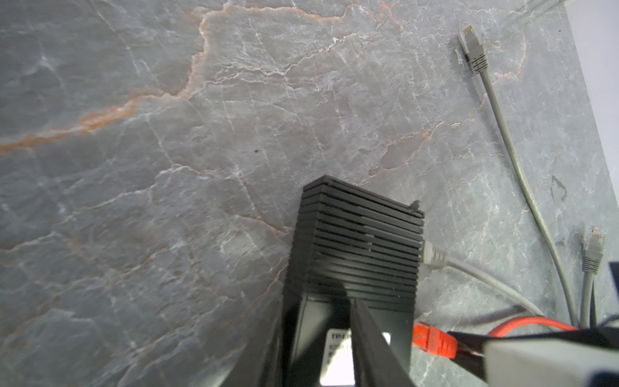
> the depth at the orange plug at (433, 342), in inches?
4.9 inches.
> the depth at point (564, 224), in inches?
10.7 inches.
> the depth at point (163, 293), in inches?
3.6 inches.
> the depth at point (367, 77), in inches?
6.1 inches.
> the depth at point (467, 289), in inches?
6.9 inches.
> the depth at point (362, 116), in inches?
5.9 inches.
